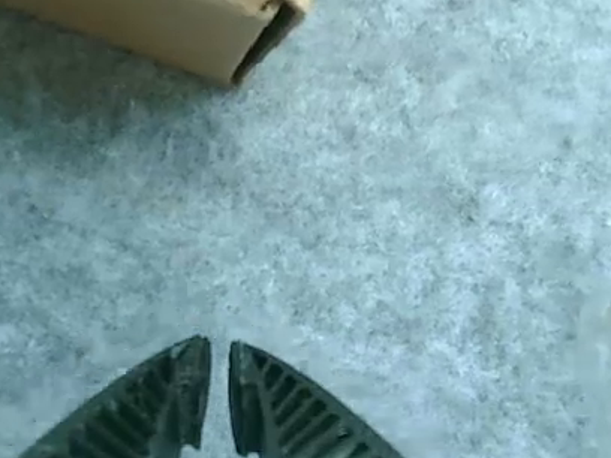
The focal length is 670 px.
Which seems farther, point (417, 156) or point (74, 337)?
point (417, 156)

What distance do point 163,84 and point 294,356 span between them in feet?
0.22

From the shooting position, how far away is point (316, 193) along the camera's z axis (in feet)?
0.51

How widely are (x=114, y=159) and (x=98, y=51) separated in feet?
0.08

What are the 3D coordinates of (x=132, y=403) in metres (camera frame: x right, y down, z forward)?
(-0.027, 0.027, 0.104)

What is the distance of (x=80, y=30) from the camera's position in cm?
14.3

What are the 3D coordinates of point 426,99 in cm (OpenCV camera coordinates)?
(3.0, -3.2, 16.9)

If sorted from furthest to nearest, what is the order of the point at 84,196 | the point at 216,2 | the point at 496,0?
the point at 496,0 > the point at 84,196 > the point at 216,2

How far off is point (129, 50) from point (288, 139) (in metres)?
0.04

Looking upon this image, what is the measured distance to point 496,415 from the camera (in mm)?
160

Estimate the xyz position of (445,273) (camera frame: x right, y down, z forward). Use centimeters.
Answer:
(3.3, 1.0, 16.2)

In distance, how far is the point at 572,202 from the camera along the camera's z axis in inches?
6.98

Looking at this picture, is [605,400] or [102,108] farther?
[605,400]

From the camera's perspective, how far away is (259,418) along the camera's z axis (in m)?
0.11

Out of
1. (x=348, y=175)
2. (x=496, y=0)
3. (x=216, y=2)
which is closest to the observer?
(x=216, y=2)

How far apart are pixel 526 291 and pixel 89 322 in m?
0.10

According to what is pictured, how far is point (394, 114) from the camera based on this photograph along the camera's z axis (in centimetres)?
16.5

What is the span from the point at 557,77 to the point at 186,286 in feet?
0.37

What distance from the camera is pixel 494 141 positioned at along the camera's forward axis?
0.17 metres

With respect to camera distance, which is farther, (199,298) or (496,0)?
(496,0)

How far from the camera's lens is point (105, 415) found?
3.98 inches

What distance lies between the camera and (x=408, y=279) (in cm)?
15.9

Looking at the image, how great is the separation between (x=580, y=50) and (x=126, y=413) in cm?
15.3
